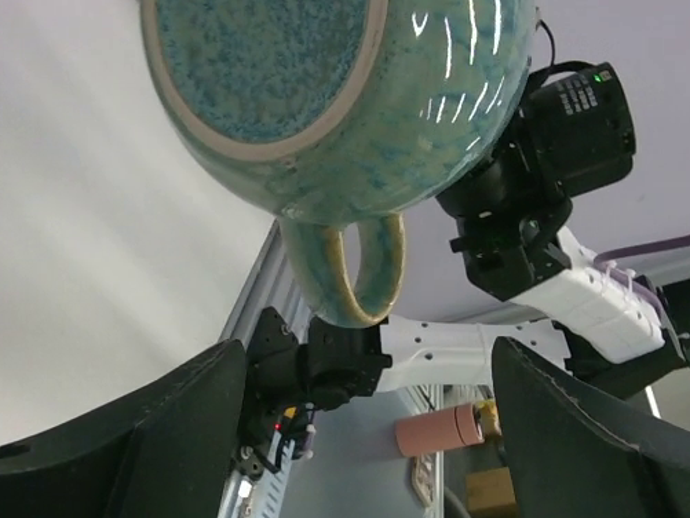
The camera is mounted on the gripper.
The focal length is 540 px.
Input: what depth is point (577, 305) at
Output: Approx. 423 mm
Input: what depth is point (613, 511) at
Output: Approx. 72 mm
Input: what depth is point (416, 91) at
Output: Approx. 121 mm
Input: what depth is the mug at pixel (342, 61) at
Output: Approx. 121 mm
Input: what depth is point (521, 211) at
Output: Approx. 342 mm
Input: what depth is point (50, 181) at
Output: Approx. 427 mm
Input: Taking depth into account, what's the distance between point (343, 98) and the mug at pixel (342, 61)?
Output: Approx. 8 mm
